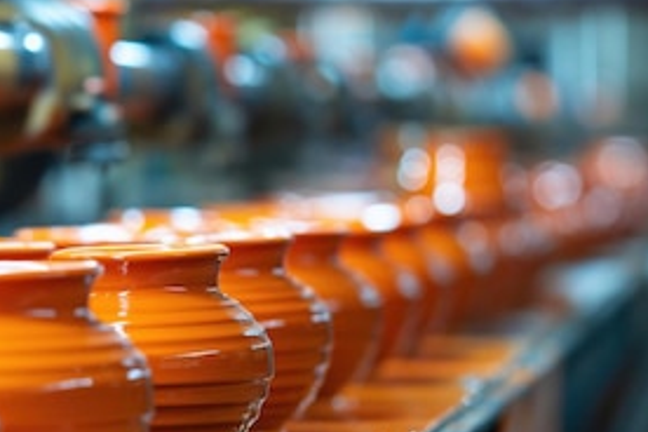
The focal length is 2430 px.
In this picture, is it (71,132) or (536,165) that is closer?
(71,132)

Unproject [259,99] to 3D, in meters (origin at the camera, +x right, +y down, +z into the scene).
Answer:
(-0.15, -0.27, 5.58)

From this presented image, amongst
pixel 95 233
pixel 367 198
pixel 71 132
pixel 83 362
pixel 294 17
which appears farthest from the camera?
pixel 294 17

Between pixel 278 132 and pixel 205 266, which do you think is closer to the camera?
pixel 205 266

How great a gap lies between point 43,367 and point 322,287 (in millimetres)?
1095

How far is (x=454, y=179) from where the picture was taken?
20.9 feet

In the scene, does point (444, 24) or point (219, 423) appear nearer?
point (219, 423)

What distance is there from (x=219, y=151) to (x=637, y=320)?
242 centimetres

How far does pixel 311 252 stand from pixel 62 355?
3.65 feet

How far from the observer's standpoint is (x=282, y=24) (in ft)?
29.7

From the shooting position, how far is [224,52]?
17.0 ft

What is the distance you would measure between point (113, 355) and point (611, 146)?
13387mm

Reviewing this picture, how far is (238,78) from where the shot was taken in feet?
17.9

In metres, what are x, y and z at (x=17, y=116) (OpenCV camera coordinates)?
(-0.40, -0.13, 3.19)

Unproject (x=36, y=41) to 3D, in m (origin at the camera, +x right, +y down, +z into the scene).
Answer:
(-0.38, -0.23, 3.19)

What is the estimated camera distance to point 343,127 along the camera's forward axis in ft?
22.8

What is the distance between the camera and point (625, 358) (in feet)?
22.7

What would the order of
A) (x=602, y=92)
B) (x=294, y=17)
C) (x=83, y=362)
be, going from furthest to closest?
(x=602, y=92), (x=294, y=17), (x=83, y=362)

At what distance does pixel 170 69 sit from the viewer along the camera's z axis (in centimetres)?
444

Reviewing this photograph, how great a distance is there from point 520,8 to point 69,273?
630 cm

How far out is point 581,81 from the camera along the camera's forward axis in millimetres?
23590

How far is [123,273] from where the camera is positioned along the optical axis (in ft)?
6.76

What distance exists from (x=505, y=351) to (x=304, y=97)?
2298mm
